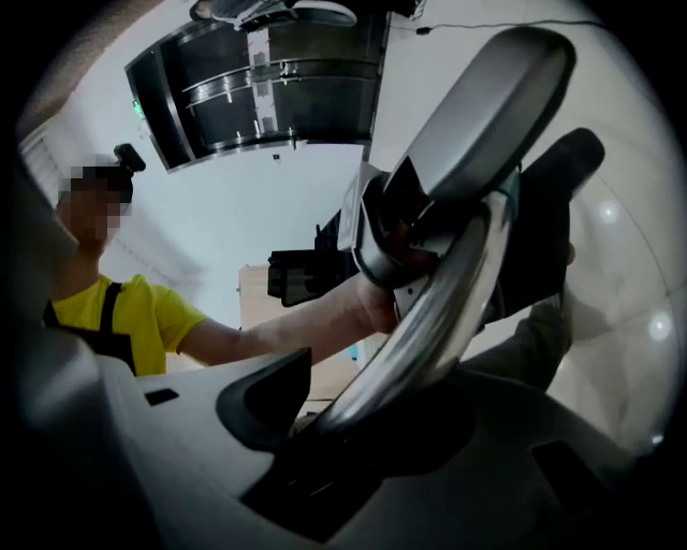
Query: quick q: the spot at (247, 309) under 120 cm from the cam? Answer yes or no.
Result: no
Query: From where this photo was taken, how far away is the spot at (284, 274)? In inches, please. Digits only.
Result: 56.0
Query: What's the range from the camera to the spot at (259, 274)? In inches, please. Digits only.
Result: 65.1
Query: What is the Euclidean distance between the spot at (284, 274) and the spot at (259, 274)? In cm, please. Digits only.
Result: 45.7
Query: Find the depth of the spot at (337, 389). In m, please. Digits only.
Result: 1.799
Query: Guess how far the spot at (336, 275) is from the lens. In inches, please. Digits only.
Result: 58.5
